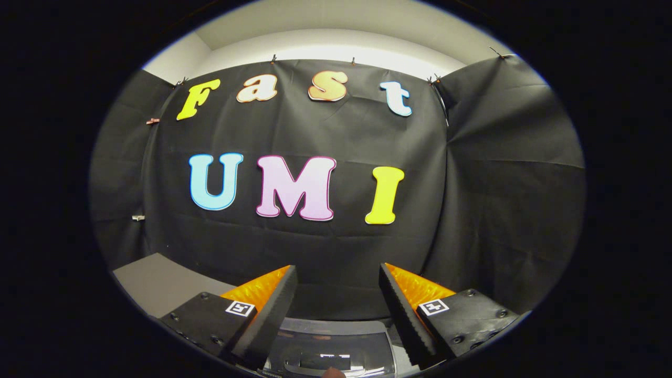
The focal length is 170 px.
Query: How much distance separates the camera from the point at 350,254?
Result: Around 79.5cm.
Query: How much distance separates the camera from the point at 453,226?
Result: Around 73.8cm.
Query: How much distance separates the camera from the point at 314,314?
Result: Around 78.6cm.
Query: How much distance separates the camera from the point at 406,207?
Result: Around 81.7cm.
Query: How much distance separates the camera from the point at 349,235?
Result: Around 78.8cm.
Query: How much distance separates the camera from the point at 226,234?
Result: Around 70.4cm.
